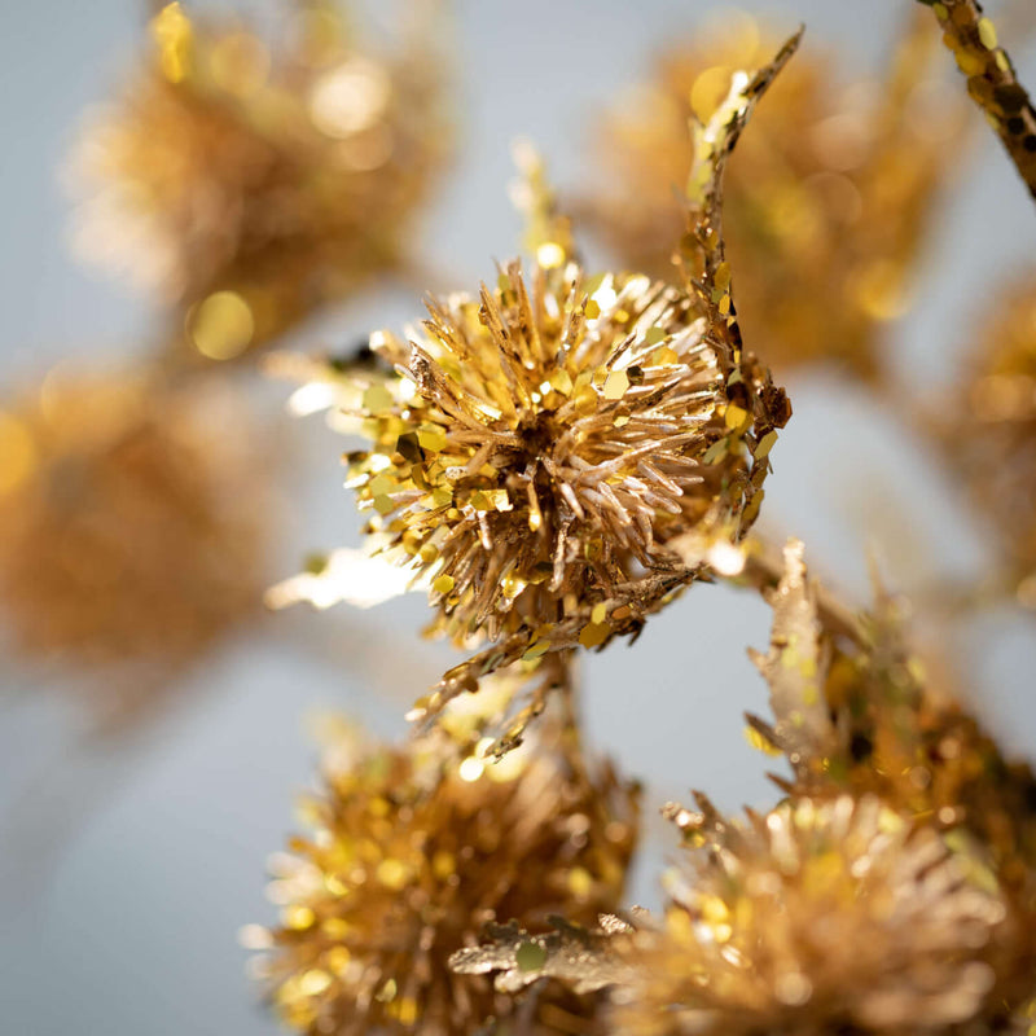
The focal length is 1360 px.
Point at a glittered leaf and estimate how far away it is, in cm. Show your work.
Pixel: (547, 956)
Edge pixels: (450, 960), (623, 965)
Span in pixels = sqrt((623 - 450)**2 + (965 - 960)**2) = 173 px
True span ~ 1.1 cm
Depth = focal length * true span / span in pixels = 1360 * 1.1 / 173 = 8.6 cm
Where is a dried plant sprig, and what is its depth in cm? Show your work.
Pixel: (571, 435)
Edge pixels: (416, 715), (794, 42)
Span in pixels = sqrt((794 - 416)**2 + (715 - 42)**2) = 772 px
True span ~ 4.7 cm
Depth = focal length * true span / span in pixels = 1360 * 4.7 / 772 = 8.3 cm
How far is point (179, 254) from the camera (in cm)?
16.2
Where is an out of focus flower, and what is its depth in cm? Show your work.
Pixel: (790, 189)
Edge pixels: (604, 124), (925, 233)
Span in pixels = sqrt((925 - 604)**2 + (233 - 124)**2) = 339 px
True span ~ 3.7 cm
Depth = focal length * true span / span in pixels = 1360 * 3.7 / 339 = 14.8 cm
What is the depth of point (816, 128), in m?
0.150
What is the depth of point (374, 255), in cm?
16.6
